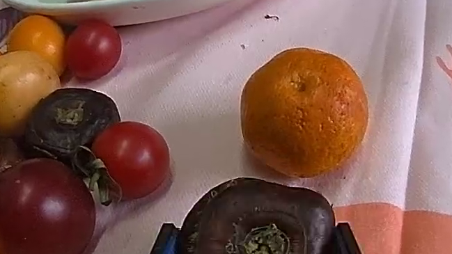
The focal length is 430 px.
Would the orange located at (303,106) be too wide to fit between fingers spread 0.03 m apart? Format: JSON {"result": true}
Does the orange located at (303,106) need moving right or left to be centred horizontally in the frame? Format: JSON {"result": "left"}
